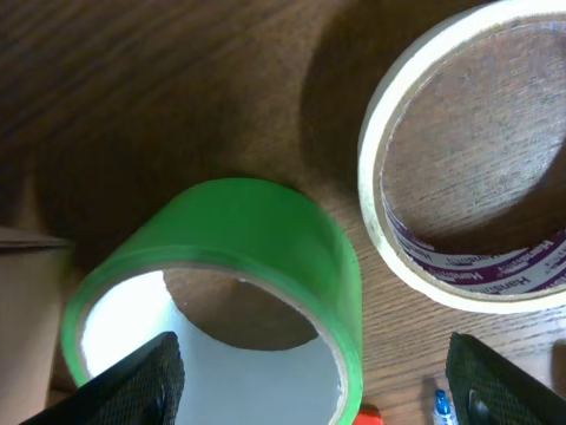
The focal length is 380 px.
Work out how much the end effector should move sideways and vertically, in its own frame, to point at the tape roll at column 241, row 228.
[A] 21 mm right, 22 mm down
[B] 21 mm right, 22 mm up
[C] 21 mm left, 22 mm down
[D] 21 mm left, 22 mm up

D

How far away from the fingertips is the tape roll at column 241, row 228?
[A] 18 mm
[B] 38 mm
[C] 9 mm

B

